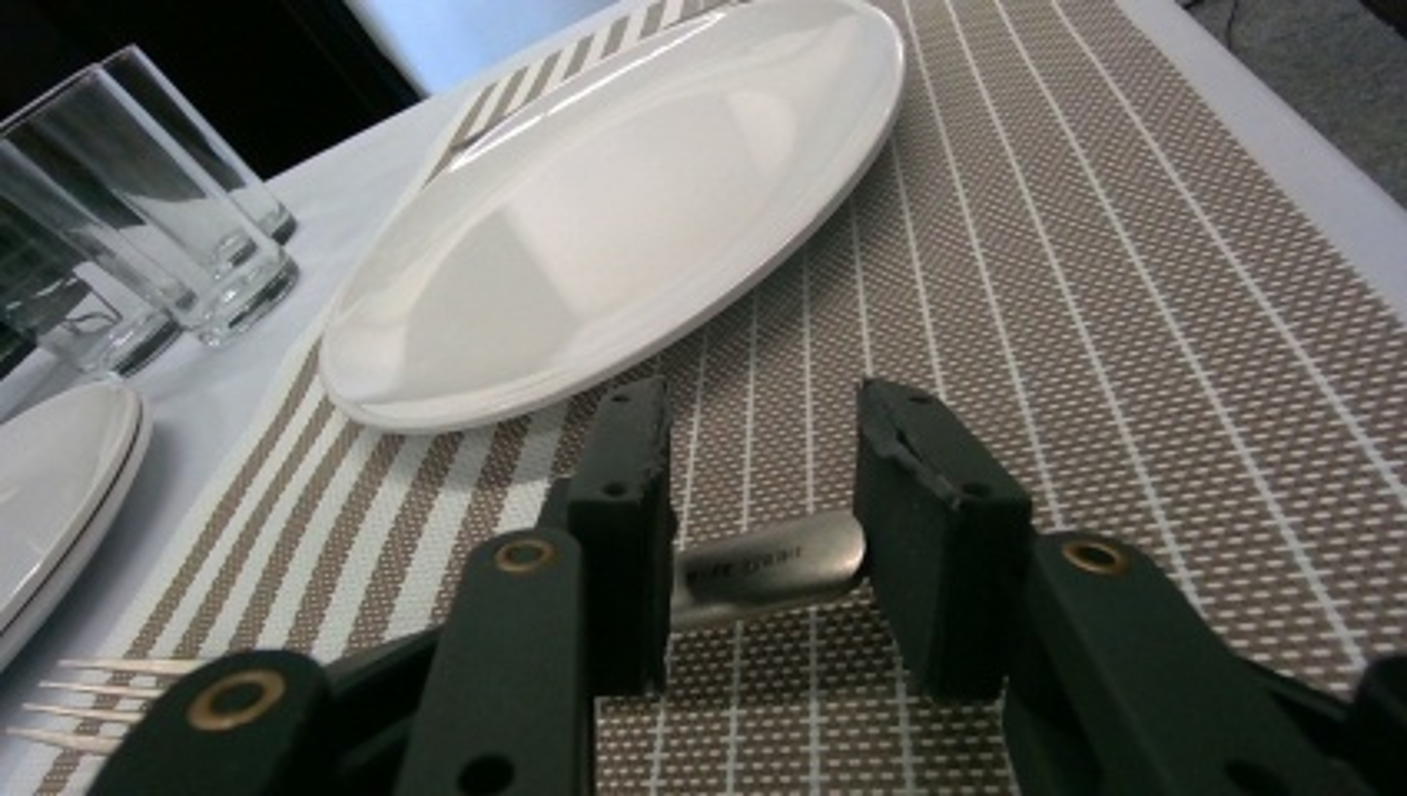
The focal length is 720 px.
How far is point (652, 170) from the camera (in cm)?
24.1
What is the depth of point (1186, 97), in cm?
15.6
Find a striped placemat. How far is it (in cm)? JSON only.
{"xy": [1066, 270], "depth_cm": 13.9}
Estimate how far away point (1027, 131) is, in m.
0.173
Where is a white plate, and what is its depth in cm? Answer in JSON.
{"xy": [618, 210], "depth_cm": 23.2}
